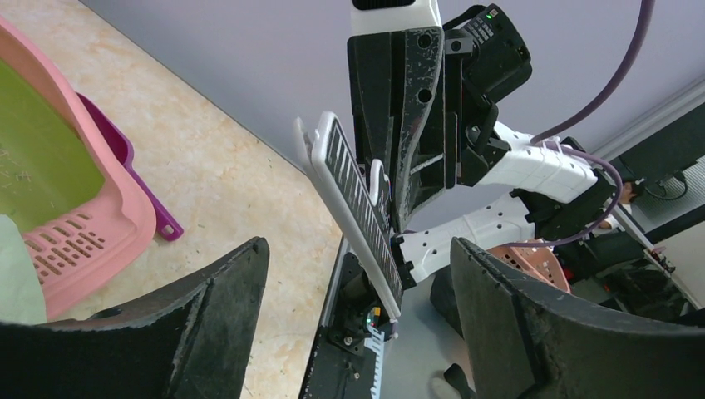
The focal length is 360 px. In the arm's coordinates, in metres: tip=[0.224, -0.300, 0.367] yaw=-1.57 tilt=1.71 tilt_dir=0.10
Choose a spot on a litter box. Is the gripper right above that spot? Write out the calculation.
Litter box: at (81, 251)
Where the gripper would land: (358, 246)
Gap right in the image ≈ -0.123 m
Gap up in the image ≈ 0.113 m
Image right, in the arm's axes = (cos(yaw), sin(yaw)) = (cos(-1.57), sin(-1.57)) = (0.001, -1.000)
Image up, in the arm's axes = (-sin(yaw), cos(yaw)) = (1.000, 0.001)
Move = gap right × image right + gap up × image up = -0.123 × (0.001, -1.000) + 0.113 × (1.000, 0.001) = (0.113, 0.123) m
New position = tip + move = (0.224, -0.300) + (0.113, 0.123) = (0.337, -0.177) m
Distance to move = √(0.113² + 0.123²) = 0.167 m
Lined up (within 0.02 m)? 0.167 ≥ 0.02, so no
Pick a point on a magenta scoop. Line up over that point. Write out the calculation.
Magenta scoop: at (170, 230)
Where the gripper would land: (358, 246)
Gap right in the image ≈ -0.067 m
Gap up in the image ≈ 0.235 m
Image right, in the arm's axes = (cos(yaw), sin(yaw)) = (cos(-1.57), sin(-1.57)) = (0.001, -1.000)
Image up, in the arm's axes = (-sin(yaw), cos(yaw)) = (1.000, 0.001)
Move = gap right × image right + gap up × image up = -0.067 × (0.001, -1.000) + 0.235 × (1.000, 0.001) = (0.235, 0.067) m
New position = tip + move = (0.224, -0.300) + (0.235, 0.067) = (0.459, -0.233) m
Distance to move = √(0.235² + 0.067²) = 0.244 m
Lined up before moving (within 0.02 m)? 0.244 ≥ 0.02, so no
